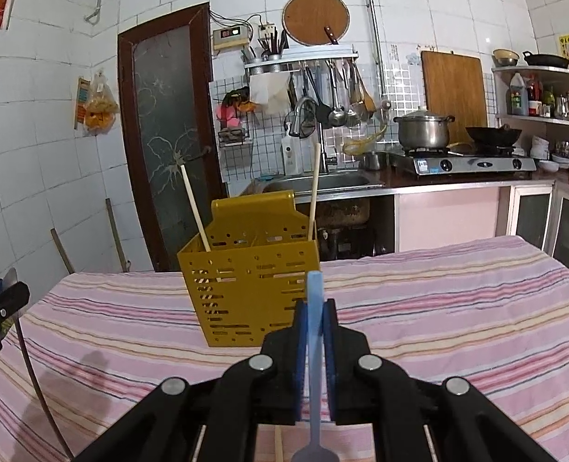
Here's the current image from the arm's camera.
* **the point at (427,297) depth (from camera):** 34.2 cm.
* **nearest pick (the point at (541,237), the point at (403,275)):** The point at (403,275).
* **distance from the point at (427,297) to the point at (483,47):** 188.2 cm.
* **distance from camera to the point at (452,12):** 115.5 cm.
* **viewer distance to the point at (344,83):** 134.1 cm.
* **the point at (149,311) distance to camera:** 41.5 cm.
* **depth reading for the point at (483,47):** 121.0 cm.
